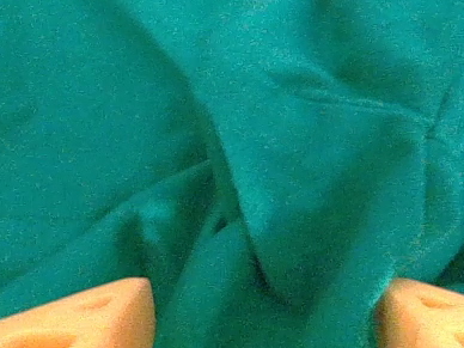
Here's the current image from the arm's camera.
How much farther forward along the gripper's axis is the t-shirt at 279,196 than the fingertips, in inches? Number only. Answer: 0.6
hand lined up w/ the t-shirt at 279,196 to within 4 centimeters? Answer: yes
